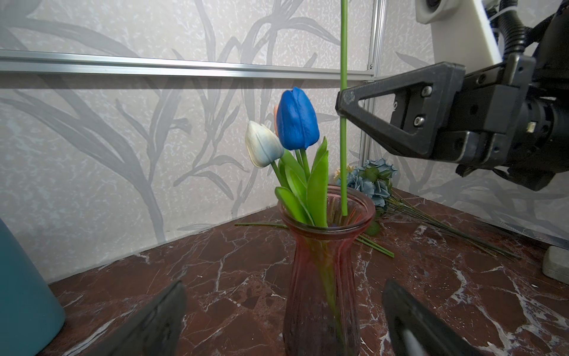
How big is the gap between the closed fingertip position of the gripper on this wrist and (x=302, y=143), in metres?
0.087

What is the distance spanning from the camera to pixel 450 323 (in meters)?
0.309

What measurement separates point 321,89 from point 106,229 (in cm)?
73.0

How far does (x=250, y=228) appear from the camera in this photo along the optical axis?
55.2 cm

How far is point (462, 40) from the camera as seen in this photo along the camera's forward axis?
15.5 centimetres

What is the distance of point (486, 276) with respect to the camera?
1.258 feet

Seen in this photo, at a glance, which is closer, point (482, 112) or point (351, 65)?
point (482, 112)

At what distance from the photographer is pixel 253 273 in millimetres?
412

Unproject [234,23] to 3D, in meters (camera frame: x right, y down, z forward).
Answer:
(-0.126, -0.368, 0.511)

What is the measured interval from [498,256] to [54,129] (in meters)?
0.941

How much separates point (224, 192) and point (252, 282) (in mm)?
291

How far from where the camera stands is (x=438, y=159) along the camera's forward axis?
0.488 feet

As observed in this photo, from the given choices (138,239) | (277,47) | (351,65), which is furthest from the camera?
(351,65)

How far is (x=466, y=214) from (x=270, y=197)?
0.592 metres

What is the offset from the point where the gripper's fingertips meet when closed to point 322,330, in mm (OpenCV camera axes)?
(44, 110, 127)

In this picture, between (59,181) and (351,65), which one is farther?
(351,65)

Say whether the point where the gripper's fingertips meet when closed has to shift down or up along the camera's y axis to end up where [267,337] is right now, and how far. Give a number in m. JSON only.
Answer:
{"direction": "down", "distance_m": 0.176}

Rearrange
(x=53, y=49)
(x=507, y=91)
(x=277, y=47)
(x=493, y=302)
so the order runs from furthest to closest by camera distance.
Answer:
1. (x=277, y=47)
2. (x=53, y=49)
3. (x=493, y=302)
4. (x=507, y=91)

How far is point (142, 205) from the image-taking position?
0.500 metres

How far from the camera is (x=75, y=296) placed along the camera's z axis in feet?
1.231

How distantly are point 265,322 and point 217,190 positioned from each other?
1.214 feet

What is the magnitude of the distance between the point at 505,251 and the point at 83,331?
0.818m

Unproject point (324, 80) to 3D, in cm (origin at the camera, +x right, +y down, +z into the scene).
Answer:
(14.6, -31.8, 70.3)

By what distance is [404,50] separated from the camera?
702mm

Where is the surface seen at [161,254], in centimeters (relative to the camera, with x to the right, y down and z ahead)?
(-29.0, 17.2, 47.2)

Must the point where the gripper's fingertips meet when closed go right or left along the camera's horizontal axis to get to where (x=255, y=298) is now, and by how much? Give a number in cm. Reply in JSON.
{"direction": "left", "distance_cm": 5.0}

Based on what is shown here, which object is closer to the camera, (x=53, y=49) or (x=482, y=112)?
(x=482, y=112)
